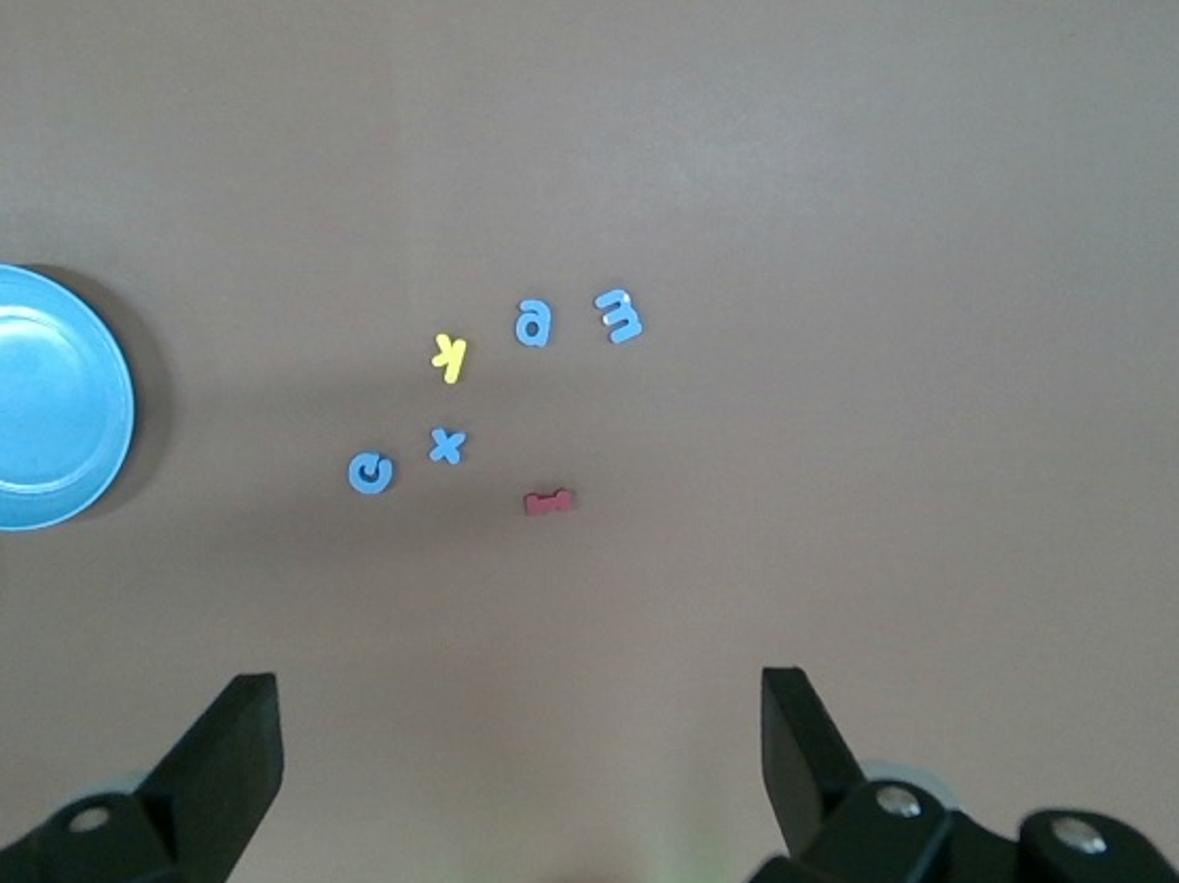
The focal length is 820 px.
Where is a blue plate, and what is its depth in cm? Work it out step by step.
Position in the image: (11, 382)
Opposite edges: (13, 267), (13, 530)
Apparent size = 530 - 267 = 263 px
True size ~ 19.6 cm
Depth = focal length * true size / apparent size = 820 * 19.6 / 263 = 61.1 cm
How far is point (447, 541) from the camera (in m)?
0.633
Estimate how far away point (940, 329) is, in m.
0.601
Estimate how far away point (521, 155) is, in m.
0.583
